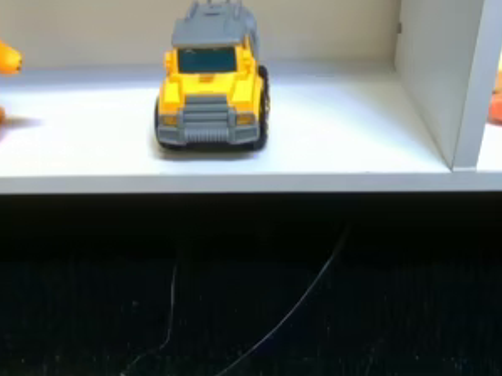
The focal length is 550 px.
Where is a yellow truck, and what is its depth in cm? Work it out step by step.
Position in the image: (214, 103)
Endpoints: (211, 146), (214, 1)
Span in the image = √((214 − 211)² + (146 − 1)²) = 145 px
Physical span ≈ 8.1 cm
Distance = focal length × physical span / span in the image = 550 × 8.1 / 145 = 30.7 cm
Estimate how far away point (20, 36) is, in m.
0.47
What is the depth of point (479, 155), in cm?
28.3
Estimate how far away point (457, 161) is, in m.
0.28
